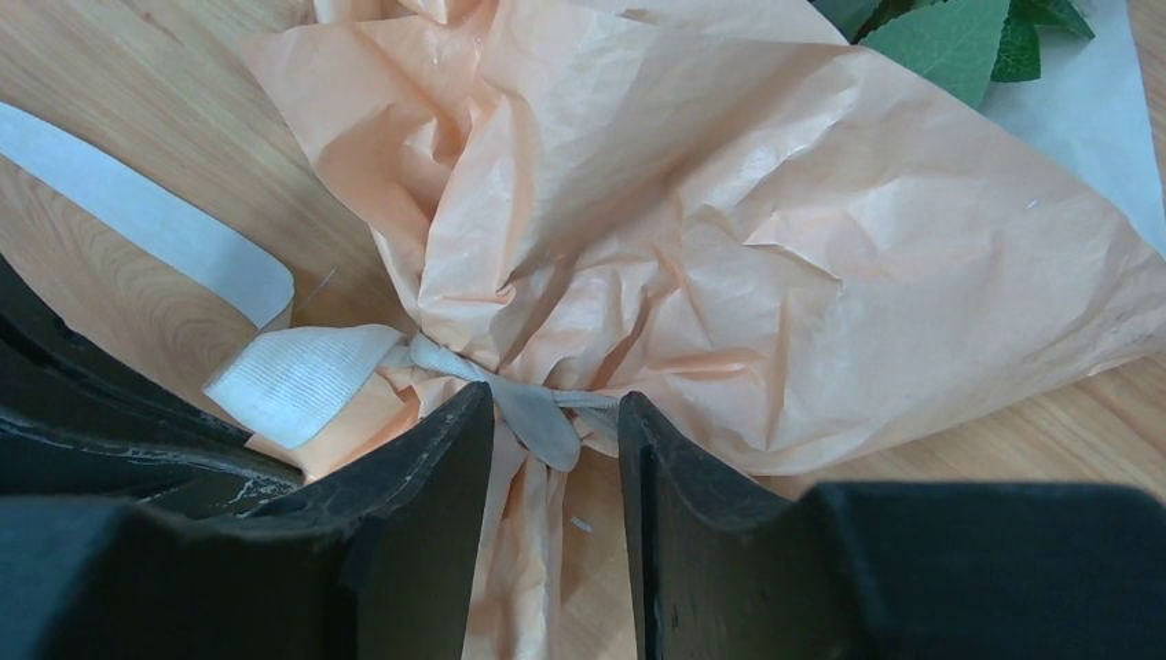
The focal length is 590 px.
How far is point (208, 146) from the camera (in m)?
0.228
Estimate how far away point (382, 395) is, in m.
0.148
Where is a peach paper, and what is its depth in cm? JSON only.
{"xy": [693, 213], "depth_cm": 14.0}
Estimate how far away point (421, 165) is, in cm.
15.8
